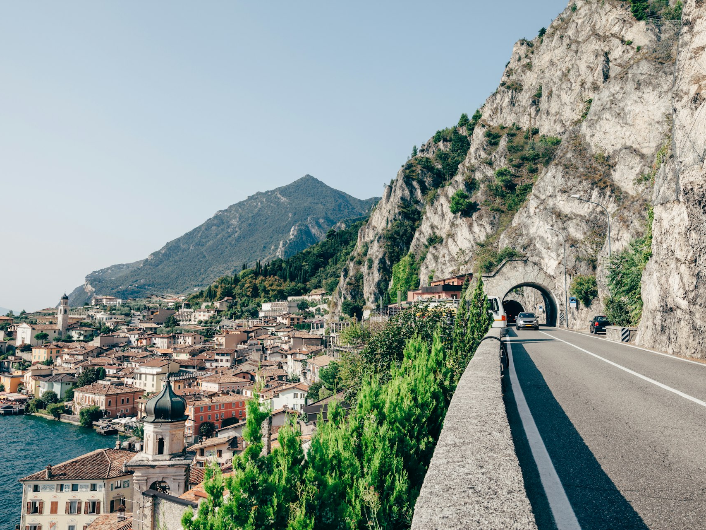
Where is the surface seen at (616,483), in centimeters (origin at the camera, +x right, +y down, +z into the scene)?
(221, 183, 376)

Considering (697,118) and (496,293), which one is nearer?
(697,118)

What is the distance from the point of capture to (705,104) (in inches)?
510

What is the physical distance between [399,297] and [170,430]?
56.3m

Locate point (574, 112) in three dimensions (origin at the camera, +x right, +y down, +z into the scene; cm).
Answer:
(2879, -1979, 5842)

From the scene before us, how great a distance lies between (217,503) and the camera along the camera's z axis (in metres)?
4.23

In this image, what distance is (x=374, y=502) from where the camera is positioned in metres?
4.64

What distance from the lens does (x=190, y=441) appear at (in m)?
53.2

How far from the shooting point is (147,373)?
75.6 meters

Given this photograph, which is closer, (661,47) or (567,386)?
(567,386)

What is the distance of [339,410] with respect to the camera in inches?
243

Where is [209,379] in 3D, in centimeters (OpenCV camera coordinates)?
(-2177, 1735, 6955)

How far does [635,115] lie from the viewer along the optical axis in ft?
136

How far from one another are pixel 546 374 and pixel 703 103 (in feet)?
32.9

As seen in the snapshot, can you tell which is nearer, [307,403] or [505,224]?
[307,403]

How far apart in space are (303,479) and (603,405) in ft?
15.4

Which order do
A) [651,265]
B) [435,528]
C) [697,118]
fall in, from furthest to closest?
[651,265] → [697,118] → [435,528]

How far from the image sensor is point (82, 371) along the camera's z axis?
79.0 m

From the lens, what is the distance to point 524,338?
20.1 metres

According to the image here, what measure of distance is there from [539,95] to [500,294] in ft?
161

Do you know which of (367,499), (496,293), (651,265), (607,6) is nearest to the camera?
(367,499)

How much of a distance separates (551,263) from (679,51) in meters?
30.1

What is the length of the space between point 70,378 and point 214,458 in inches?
3321
